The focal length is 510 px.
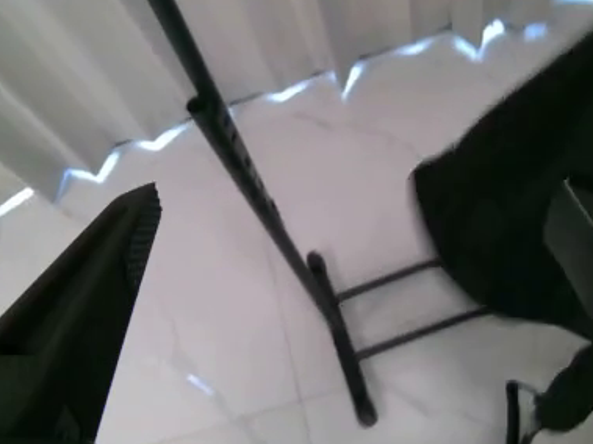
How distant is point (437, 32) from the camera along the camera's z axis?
1.446m

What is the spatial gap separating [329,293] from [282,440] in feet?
1.045

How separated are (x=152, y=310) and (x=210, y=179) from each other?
1.268 feet

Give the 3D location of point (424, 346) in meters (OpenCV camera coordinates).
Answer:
(0.269, 0.260, 1.065)

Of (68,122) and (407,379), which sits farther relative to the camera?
(68,122)

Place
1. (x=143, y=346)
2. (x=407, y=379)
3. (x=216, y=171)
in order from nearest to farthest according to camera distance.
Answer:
(x=407, y=379), (x=143, y=346), (x=216, y=171)

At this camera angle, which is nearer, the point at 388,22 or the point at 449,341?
the point at 449,341

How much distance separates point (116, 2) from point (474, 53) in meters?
0.944

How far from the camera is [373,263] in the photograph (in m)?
1.185

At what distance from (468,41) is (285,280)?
85.3 centimetres

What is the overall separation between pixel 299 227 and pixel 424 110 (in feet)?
1.541

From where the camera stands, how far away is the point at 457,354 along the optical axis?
104.3cm

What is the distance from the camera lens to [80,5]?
1105 mm

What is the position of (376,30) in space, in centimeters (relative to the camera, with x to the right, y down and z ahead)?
(22.2, -53.3, 140.3)

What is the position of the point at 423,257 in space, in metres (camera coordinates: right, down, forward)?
(0.289, 0.080, 1.158)

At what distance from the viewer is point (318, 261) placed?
3.901 ft

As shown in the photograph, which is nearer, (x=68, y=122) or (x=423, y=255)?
(x=423, y=255)

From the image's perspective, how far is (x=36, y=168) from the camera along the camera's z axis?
4.745 feet

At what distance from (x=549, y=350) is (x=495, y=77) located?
0.742 metres

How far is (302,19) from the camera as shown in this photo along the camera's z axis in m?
1.311

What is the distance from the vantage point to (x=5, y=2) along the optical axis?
3.516 feet

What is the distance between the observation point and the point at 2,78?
120.1 centimetres

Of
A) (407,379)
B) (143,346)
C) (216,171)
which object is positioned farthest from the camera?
(216,171)
